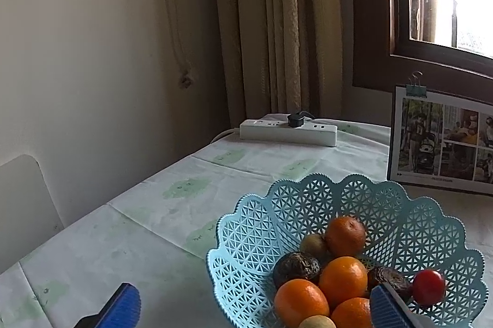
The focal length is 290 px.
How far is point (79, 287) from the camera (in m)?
0.24
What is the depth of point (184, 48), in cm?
72.0
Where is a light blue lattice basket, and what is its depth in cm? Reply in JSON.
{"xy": [409, 234], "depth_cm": 24.6}
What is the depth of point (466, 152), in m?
0.34
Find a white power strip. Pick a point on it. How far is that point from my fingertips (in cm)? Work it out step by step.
Where the fingertips would meet: at (252, 281), depth ≈ 13.1 cm
White power strip: at (311, 133), depth ≈ 50.3 cm
Forward = object depth − fingertip depth = 50.3 − 13.1 = 37.2 cm
Right of the fingertips ≈ 10.7 cm
Down from the fingertips ≈ -17.0 cm
Straight-line distance = √(forward² + right² + down²) = √(37.2² + 10.7² + (-17.0)²) = 42.3 cm
